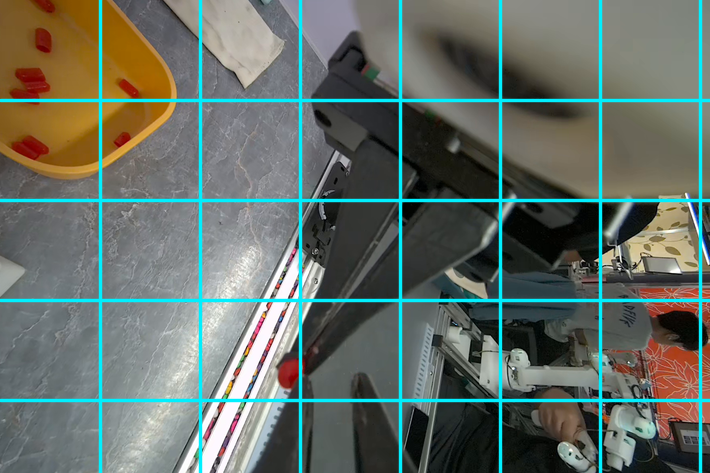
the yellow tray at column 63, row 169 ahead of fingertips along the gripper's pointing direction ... 6.6 inches.
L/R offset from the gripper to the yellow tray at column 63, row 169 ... Left by 8.8 inches.
